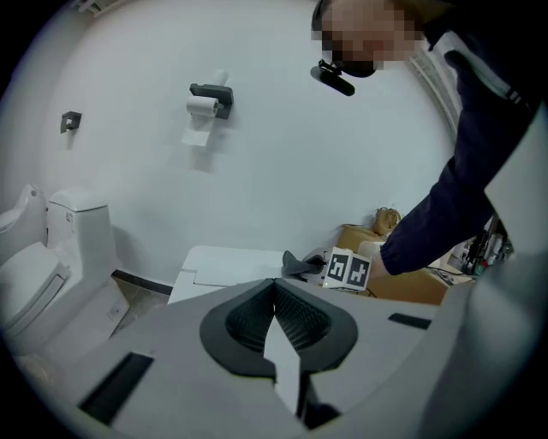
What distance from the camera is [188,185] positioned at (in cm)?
49.3

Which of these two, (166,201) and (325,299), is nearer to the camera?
(325,299)

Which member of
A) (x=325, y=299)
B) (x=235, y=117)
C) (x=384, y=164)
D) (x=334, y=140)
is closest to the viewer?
(x=325, y=299)

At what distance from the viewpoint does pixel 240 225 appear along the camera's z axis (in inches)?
23.25

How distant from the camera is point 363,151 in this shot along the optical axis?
1.965 ft

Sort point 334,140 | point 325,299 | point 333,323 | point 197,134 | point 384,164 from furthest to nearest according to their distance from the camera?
point 384,164
point 334,140
point 197,134
point 325,299
point 333,323

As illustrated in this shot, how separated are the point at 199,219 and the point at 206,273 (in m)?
0.298

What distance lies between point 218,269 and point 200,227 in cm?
28.1

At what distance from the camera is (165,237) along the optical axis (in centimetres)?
53.0

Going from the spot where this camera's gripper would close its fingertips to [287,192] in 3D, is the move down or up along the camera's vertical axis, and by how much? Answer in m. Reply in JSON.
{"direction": "up", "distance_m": 0.172}

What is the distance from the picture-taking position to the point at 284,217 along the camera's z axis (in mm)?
621

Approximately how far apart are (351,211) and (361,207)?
87 millimetres

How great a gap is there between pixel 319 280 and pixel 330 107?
2.482 ft

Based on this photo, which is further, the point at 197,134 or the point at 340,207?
the point at 340,207

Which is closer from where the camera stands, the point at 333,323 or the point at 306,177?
the point at 333,323

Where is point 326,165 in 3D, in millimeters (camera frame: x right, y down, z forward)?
(260, -261, 585)

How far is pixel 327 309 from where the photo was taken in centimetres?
6.0

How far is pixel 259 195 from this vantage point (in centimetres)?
56.9

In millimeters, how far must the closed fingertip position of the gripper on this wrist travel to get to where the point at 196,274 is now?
325

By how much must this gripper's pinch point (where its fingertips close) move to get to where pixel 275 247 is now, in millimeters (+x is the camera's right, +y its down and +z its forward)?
(0, 99, 551)

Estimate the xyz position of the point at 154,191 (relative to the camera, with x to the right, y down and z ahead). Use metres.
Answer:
(-0.544, -0.121, 0.461)

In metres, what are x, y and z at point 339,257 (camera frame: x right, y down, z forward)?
(0.130, 0.079, 0.235)

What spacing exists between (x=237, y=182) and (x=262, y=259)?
1.098 feet

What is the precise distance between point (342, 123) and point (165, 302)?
1418mm

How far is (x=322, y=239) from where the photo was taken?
0.707 m

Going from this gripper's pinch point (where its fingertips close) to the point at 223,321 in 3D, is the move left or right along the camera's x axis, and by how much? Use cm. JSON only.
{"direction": "left", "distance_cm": 3.2}

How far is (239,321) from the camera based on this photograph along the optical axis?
63mm
